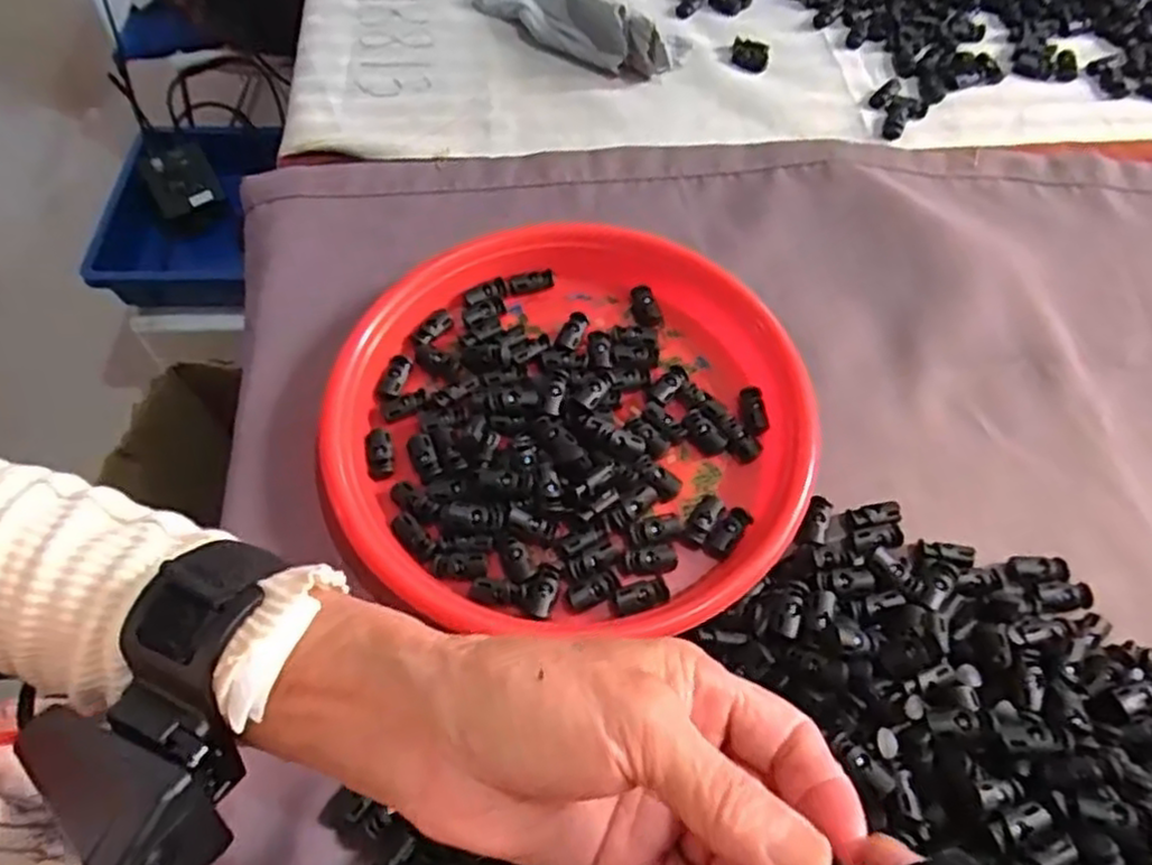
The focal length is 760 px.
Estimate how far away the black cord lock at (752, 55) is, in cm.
58.7
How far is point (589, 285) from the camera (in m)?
0.40
